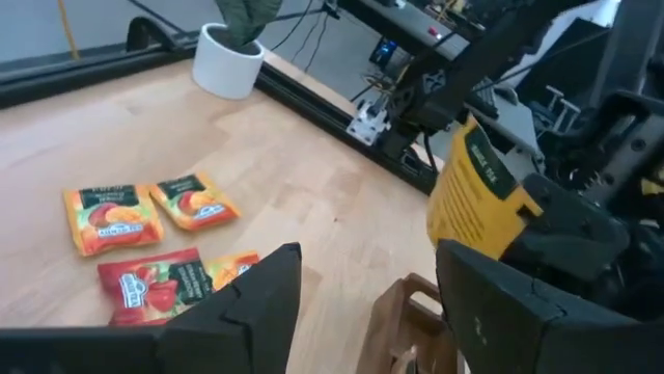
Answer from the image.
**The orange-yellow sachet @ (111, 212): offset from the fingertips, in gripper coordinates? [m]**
left by 0.21m, down by 0.06m, forward by 0.17m

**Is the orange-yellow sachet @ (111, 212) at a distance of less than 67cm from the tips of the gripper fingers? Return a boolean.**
true

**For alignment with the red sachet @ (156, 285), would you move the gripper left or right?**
left

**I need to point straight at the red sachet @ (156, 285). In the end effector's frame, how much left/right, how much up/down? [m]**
left by 0.15m, down by 0.10m

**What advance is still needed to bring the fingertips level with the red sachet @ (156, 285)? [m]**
0.12m

